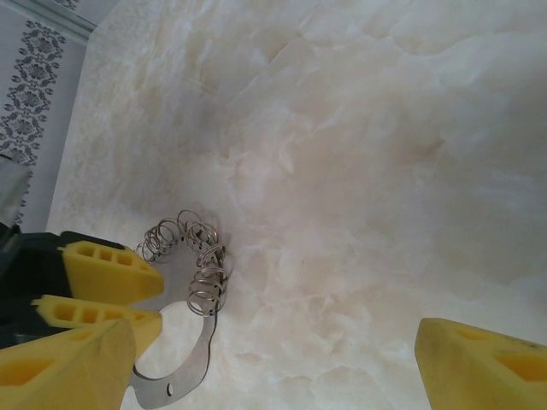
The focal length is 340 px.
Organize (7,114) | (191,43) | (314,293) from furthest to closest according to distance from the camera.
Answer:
1. (7,114)
2. (191,43)
3. (314,293)

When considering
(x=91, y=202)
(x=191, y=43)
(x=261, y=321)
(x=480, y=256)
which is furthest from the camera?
(x=91, y=202)

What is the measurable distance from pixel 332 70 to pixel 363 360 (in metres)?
0.156

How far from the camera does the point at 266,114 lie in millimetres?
232

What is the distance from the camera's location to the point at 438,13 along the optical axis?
155 mm

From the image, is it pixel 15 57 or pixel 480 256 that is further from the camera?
pixel 15 57

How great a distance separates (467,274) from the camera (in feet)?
0.416

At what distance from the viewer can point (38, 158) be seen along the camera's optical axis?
67.9cm

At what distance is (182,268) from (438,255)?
7.64 inches

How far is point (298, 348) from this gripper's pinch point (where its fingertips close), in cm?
9.1

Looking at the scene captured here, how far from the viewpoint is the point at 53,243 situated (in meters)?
0.203

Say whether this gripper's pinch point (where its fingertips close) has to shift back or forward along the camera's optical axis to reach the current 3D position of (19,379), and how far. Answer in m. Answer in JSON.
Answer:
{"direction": "back", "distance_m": 0.021}

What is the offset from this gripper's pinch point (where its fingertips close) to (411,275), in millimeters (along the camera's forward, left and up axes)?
(48, -58, 7)

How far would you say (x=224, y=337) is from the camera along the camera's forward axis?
21.8 centimetres

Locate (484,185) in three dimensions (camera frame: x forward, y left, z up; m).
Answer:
(0.128, -0.081, 0.009)

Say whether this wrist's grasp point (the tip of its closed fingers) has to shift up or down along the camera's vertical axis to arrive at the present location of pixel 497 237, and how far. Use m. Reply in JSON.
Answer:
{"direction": "up", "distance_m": 0.025}

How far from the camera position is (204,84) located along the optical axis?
303 millimetres

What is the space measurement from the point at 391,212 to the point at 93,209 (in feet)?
1.408

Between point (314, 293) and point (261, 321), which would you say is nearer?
point (314, 293)

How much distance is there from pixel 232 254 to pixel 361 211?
100 millimetres

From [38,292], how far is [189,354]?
0.345 ft

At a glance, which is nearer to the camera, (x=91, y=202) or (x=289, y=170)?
(x=289, y=170)

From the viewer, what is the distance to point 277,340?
0.612 ft

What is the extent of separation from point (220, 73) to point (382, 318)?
23.5 cm

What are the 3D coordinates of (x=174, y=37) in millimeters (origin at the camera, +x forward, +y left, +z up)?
(375, 111, 193)

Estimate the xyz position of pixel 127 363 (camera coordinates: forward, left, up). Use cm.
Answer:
(9.1, 4.0, -4.2)

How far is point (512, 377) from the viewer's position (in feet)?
0.201
